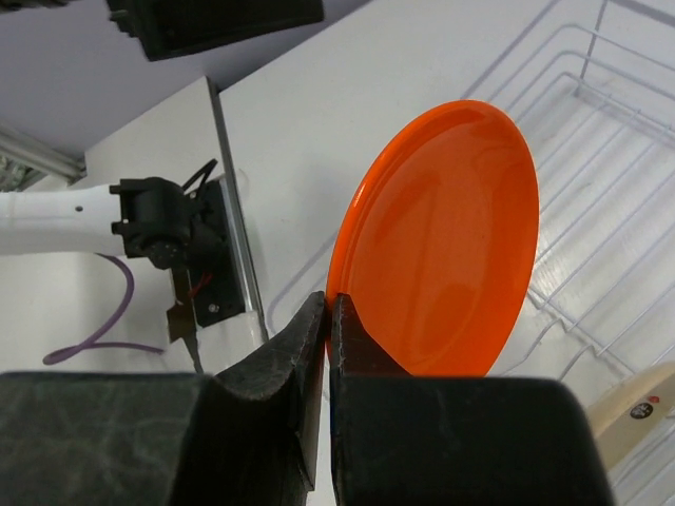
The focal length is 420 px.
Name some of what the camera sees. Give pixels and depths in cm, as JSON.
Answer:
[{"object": "plate", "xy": [442, 242], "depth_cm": 19.0}, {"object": "rack", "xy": [602, 189], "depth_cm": 39.2}]

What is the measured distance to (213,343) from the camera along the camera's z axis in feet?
1.70

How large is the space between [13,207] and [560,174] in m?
0.53

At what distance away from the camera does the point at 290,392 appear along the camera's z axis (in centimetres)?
6.7

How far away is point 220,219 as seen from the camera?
557mm

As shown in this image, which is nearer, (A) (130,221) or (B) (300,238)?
(A) (130,221)

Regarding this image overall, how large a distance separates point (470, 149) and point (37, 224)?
405 mm

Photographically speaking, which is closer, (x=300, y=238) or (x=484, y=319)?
(x=484, y=319)

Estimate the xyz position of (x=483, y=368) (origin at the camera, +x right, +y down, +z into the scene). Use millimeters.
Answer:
(70, 60, 211)

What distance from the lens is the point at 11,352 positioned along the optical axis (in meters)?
0.67

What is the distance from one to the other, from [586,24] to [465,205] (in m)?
0.39

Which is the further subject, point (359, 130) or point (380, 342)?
point (359, 130)

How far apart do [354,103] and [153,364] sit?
438 mm

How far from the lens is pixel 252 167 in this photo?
572 mm

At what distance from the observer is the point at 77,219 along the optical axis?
0.40 m

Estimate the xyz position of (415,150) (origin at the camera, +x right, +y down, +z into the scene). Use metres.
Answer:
(0.027, -0.039, 0.160)

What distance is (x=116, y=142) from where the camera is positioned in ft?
2.26

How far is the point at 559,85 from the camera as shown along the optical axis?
433mm
